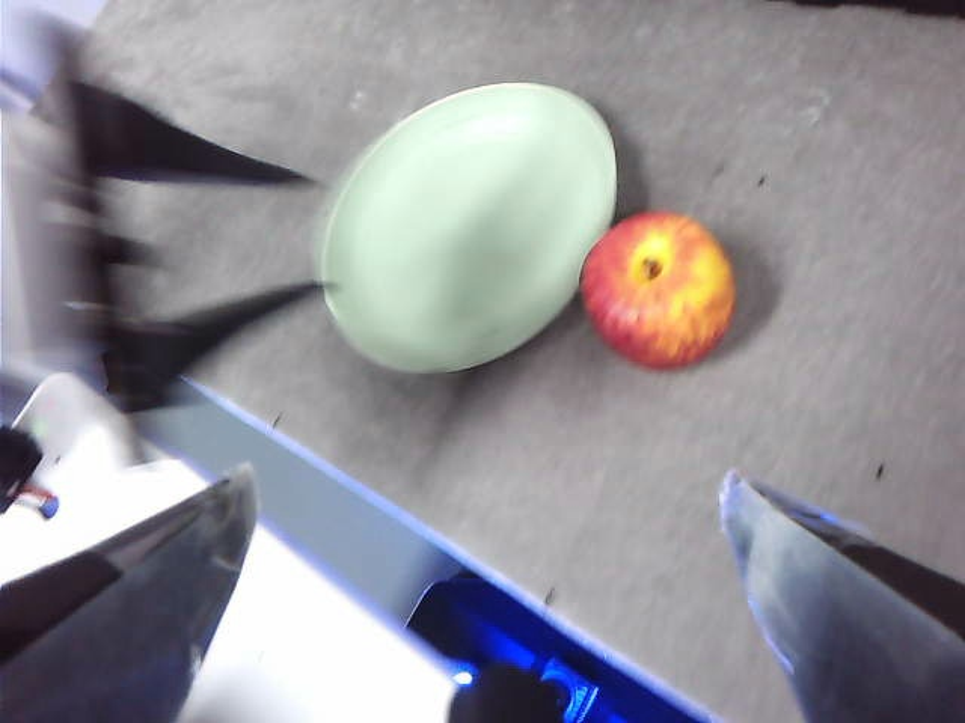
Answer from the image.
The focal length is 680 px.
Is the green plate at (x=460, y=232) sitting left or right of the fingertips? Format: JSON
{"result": "left"}
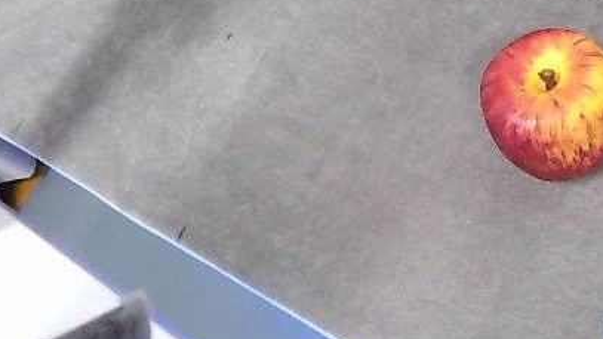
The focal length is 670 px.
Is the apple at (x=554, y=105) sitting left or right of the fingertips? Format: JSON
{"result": "right"}
